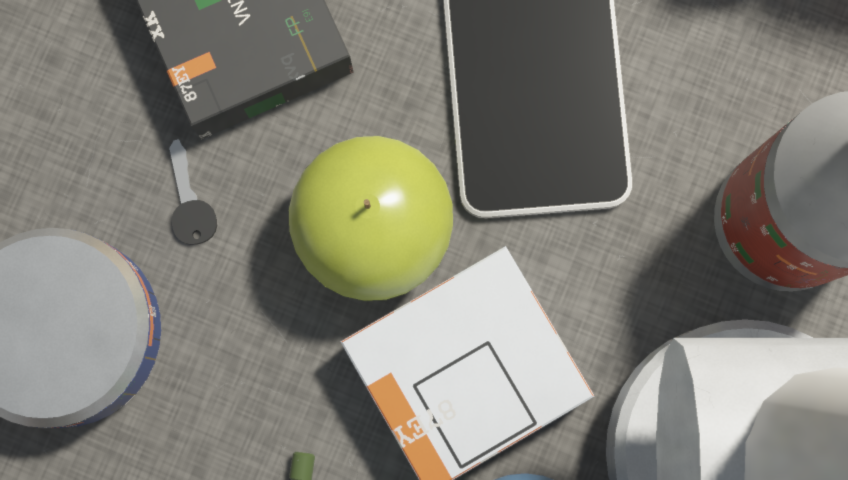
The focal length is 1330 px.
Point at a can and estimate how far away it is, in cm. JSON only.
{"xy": [72, 328], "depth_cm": 56.2}
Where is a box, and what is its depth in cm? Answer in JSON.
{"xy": [467, 369], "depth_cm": 56.4}
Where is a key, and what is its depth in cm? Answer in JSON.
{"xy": [190, 205], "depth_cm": 60.1}
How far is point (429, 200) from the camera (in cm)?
54.7
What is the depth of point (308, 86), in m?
0.60
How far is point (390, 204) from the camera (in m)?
0.54
